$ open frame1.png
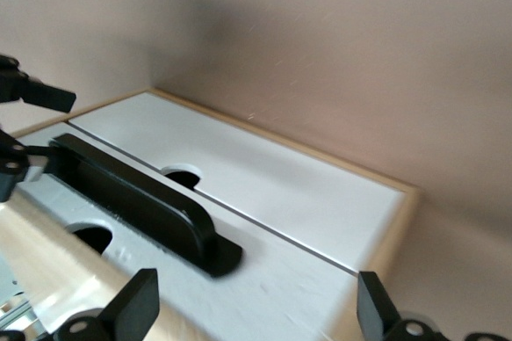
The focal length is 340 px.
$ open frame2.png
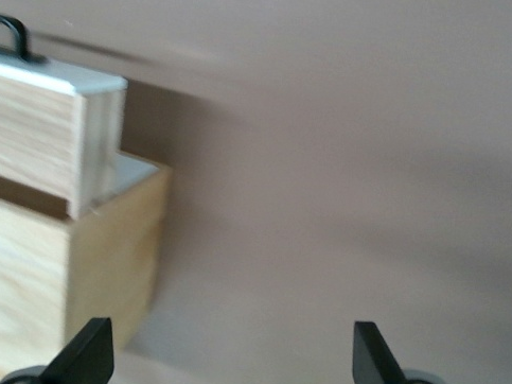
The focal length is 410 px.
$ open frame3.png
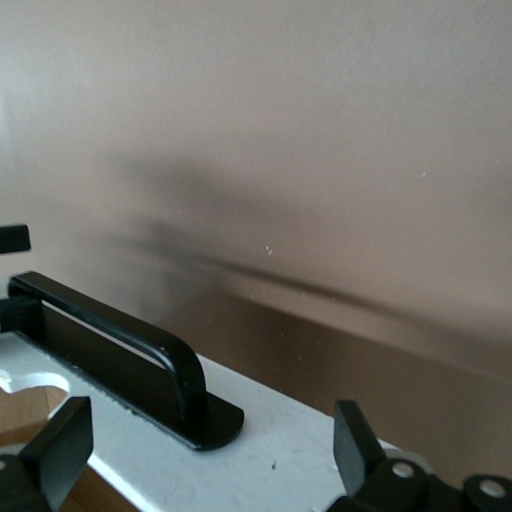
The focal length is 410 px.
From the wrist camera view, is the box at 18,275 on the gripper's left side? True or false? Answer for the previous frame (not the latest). True.
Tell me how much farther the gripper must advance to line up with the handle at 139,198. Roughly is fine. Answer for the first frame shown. 6 cm.
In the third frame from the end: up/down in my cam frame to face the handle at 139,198 Up.
